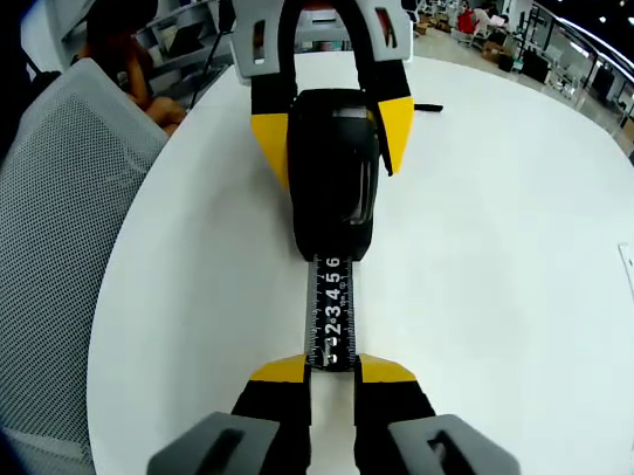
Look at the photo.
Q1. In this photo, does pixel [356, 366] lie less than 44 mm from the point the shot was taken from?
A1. Nope

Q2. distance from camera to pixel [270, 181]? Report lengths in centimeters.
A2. Pixel [270, 181] sits 19.5 cm from the camera.

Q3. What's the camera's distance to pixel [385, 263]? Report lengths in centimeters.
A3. From the viewpoint of this photo, pixel [385, 263] is 15.0 cm away.

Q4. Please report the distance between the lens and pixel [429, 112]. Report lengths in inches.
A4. Pixel [429, 112] lies at roughly 9.6 in from the camera.

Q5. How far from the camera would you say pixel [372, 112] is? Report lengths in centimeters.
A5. The distance between the lens and pixel [372, 112] is 10.8 cm.

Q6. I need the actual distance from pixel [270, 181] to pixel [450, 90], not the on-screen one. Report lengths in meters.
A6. Straight-line distance, pixel [270, 181] to pixel [450, 90]: 0.308 m.

